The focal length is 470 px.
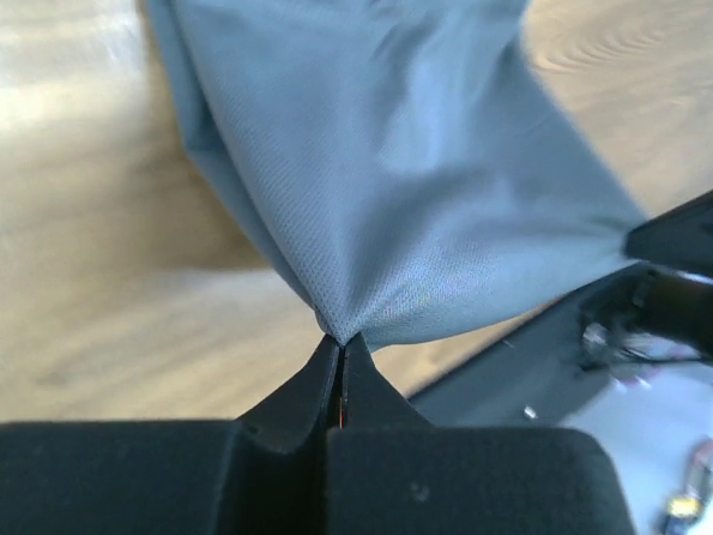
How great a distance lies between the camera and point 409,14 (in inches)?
9.80

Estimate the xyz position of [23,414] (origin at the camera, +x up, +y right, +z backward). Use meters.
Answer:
(-0.059, -0.134, -0.187)

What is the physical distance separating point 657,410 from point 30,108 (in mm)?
677

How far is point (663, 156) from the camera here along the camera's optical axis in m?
0.45

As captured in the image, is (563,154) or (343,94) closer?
(343,94)

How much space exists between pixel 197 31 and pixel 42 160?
0.250 ft

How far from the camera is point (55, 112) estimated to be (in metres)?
0.17

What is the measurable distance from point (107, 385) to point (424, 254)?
150 millimetres

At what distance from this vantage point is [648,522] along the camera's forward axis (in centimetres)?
63.9

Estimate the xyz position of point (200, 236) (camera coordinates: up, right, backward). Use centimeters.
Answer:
(1.4, -7.0, -21.2)

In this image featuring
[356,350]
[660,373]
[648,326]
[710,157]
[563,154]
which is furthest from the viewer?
[660,373]

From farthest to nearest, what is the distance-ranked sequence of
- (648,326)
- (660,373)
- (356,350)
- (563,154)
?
1. (660,373)
2. (648,326)
3. (563,154)
4. (356,350)

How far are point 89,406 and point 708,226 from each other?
0.30m

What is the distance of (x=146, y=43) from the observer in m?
0.18

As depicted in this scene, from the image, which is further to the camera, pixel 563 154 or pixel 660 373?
pixel 660 373

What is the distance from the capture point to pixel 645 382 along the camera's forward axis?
0.52m

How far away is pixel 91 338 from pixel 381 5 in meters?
0.21

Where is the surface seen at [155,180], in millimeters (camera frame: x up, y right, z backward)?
(36, -84, -197)

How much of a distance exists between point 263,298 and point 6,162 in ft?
0.38

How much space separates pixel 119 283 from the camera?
197 mm

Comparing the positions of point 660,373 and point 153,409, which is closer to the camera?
point 153,409

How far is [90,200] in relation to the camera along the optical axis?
0.18m

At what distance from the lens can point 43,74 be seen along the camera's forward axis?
0.554 ft
